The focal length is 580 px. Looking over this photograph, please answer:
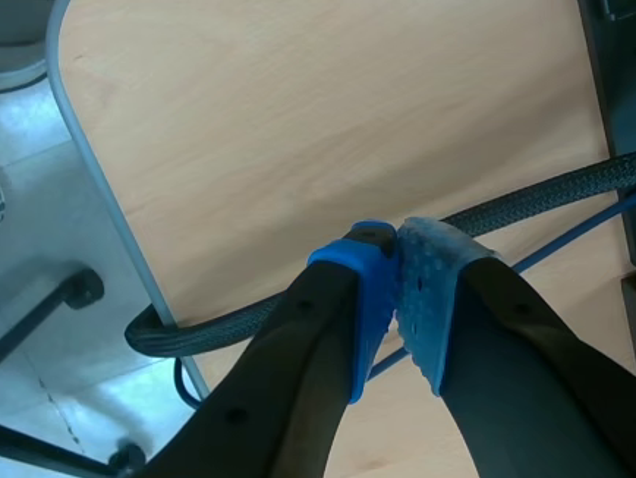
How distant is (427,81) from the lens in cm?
26.7

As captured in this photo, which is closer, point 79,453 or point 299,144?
point 299,144

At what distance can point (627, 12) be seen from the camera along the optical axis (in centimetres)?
24.3

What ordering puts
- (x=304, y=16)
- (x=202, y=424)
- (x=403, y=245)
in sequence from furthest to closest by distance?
(x=304, y=16)
(x=403, y=245)
(x=202, y=424)

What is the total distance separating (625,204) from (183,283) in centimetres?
22.7

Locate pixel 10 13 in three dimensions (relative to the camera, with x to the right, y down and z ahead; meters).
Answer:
(-0.326, -0.240, 0.616)

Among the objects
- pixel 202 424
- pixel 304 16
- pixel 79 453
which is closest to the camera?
pixel 202 424

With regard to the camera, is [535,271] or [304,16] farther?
[535,271]

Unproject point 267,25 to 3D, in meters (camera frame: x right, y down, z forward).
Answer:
(-0.023, -0.097, 0.259)

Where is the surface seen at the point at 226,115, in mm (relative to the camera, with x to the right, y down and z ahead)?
(-43, -59, 273)

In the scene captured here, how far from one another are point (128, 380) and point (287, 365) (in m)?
1.193

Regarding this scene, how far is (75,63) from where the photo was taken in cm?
26.7

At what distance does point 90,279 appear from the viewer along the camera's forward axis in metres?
1.084

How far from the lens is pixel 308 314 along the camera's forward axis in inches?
3.62

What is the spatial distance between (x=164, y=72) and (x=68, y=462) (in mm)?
1068

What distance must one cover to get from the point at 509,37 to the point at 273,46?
0.109 m

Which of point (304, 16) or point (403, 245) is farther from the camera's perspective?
point (304, 16)

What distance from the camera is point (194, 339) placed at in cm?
28.9

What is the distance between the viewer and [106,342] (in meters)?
1.150

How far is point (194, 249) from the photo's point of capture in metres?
0.296

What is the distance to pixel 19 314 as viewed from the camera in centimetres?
113.1

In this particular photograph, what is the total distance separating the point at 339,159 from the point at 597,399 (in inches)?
8.67
